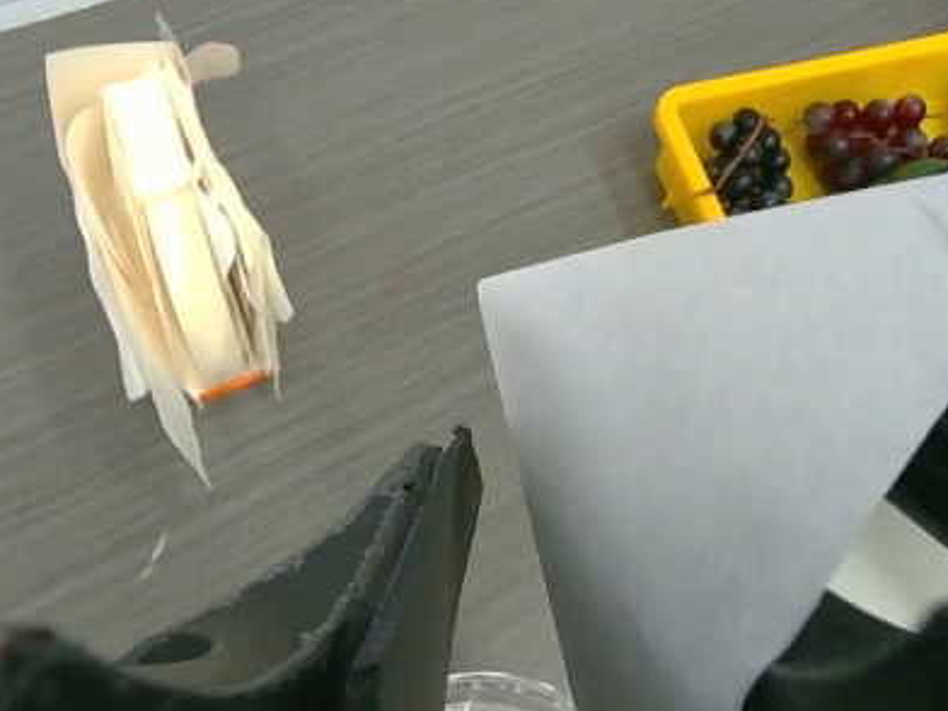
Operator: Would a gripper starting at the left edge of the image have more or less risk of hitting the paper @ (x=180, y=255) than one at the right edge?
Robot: more
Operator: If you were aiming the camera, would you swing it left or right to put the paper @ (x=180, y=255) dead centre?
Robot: left
